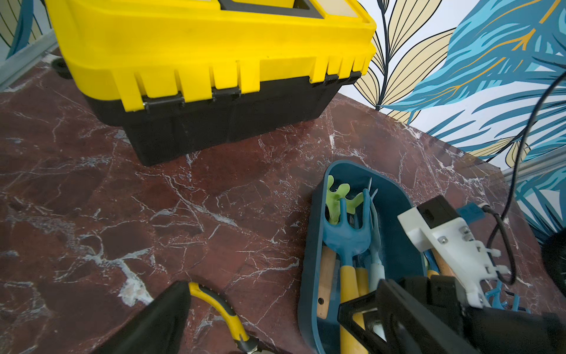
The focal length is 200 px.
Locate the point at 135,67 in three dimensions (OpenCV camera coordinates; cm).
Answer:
(-10.3, -7.2, 13.8)

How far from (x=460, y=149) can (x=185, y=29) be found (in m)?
0.774

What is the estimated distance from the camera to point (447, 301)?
0.125 meters

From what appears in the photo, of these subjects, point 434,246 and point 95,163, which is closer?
point 434,246

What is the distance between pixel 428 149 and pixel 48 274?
73.5cm

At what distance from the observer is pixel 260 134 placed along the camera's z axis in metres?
0.350

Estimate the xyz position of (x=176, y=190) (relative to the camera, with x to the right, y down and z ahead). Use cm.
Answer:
(-14.1, 1.7, 26.3)

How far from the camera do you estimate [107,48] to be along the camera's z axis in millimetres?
131

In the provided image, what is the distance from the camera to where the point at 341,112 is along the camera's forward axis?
0.473m

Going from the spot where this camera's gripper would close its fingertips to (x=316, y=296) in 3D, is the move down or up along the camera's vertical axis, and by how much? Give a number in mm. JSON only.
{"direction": "down", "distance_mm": 64}

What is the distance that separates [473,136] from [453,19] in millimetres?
347

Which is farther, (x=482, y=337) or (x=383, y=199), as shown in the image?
(x=383, y=199)

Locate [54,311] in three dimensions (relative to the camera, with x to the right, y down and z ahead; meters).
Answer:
(-0.208, 0.115, 0.181)

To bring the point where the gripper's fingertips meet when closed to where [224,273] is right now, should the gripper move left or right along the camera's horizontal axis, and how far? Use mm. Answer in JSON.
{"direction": "left", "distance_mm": 71}

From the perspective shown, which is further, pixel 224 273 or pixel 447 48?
pixel 447 48

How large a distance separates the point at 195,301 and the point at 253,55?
0.249m

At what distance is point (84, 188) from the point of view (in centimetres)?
22.8

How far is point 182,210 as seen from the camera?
255 mm

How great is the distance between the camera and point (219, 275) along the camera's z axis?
238 mm

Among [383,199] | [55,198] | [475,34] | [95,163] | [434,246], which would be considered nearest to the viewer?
[434,246]

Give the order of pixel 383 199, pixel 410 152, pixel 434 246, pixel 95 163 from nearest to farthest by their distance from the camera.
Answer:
pixel 434 246 < pixel 95 163 < pixel 383 199 < pixel 410 152

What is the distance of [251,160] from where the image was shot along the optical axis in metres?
0.324

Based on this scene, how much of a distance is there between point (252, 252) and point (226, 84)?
0.192 metres

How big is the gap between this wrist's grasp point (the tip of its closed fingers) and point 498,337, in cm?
13.5

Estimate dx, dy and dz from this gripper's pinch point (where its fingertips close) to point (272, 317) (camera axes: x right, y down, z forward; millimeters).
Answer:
(-12, 109, 144)

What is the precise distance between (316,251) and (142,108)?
209 millimetres

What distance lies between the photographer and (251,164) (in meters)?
0.321
